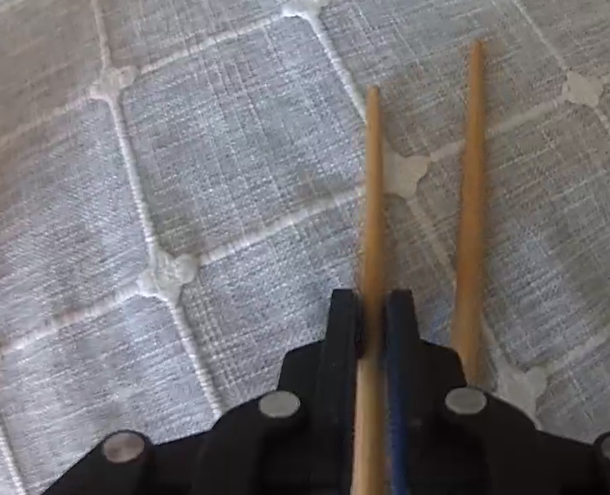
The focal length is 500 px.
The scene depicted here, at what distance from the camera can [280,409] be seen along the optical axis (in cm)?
8.2

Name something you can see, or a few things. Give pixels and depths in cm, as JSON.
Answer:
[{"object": "grey quilted tablecloth", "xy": [229, 34], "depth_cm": 15.6}]

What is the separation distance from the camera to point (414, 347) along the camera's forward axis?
0.312 feet

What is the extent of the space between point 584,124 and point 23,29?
209 millimetres

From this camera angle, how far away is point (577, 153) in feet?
0.444

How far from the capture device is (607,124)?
137mm

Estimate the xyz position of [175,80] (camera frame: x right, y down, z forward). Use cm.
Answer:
(-4.3, -5.2, 15.2)

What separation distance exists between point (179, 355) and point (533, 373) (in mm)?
93

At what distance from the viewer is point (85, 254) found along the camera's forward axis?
0.139 m

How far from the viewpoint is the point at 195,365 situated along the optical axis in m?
0.129

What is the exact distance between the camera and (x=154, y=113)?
0.149m

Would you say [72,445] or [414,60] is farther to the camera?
[414,60]

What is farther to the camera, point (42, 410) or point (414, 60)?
point (414, 60)

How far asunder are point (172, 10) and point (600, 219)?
6.24 inches

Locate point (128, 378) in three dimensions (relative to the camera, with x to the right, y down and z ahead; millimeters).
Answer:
(-49, 37, 130)

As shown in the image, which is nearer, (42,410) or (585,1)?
(42,410)

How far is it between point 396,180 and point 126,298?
8.3cm

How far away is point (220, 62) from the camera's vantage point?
0.153 metres
